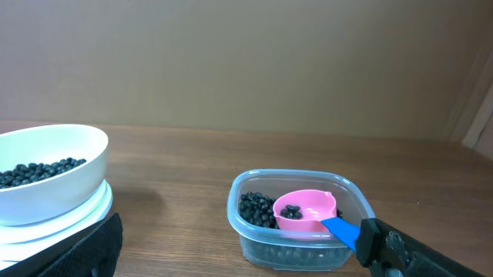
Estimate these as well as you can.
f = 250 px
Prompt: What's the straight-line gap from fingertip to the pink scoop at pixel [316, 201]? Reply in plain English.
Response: 0.248 metres in a straight line.

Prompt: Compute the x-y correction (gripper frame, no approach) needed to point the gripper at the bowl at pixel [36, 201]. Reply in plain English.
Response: Move the gripper 0.216 metres to the left and 0.095 metres down.

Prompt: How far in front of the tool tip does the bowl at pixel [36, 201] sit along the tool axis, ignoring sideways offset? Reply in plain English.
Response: 0.133 metres or so.

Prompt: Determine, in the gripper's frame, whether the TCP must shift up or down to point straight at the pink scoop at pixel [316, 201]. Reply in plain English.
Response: The gripper should go down.

